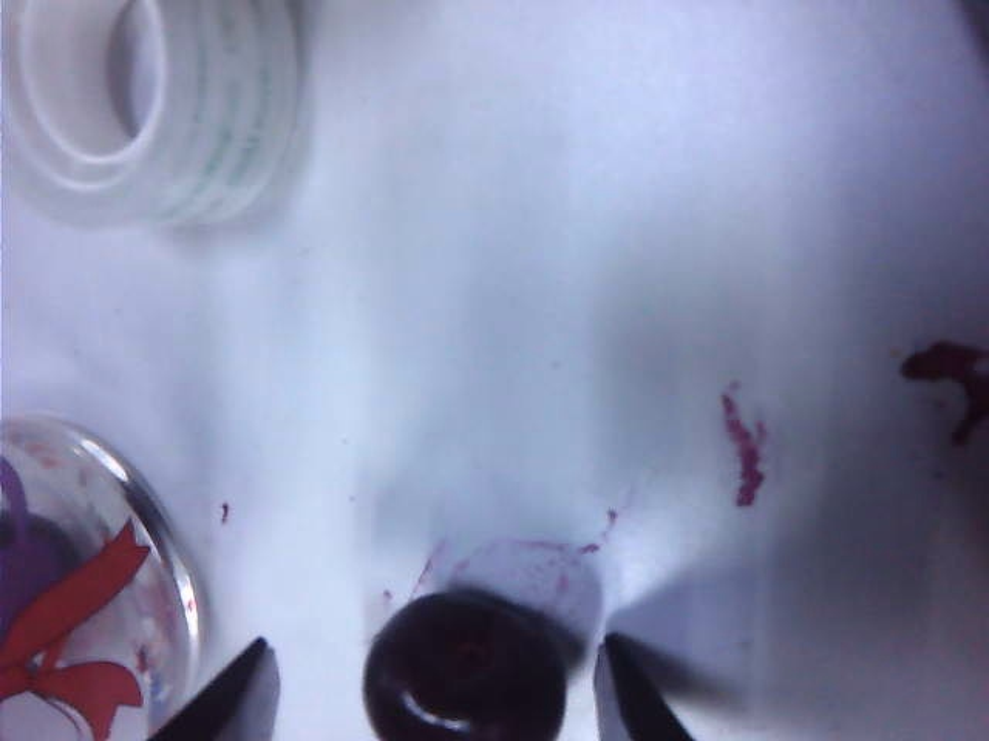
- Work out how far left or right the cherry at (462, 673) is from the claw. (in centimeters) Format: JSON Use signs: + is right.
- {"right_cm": 0.4}
